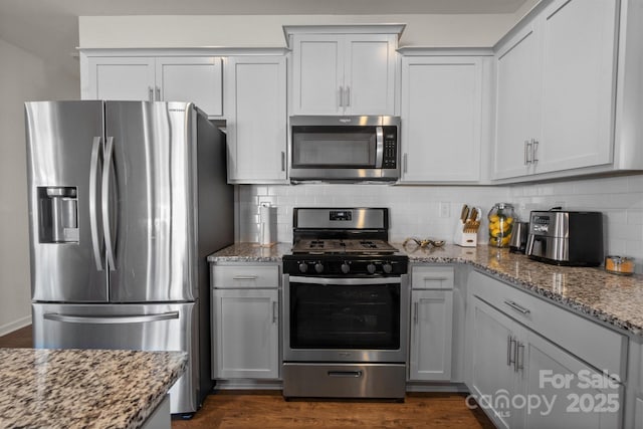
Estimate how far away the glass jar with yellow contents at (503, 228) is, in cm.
251.0
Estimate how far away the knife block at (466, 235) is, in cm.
252.0
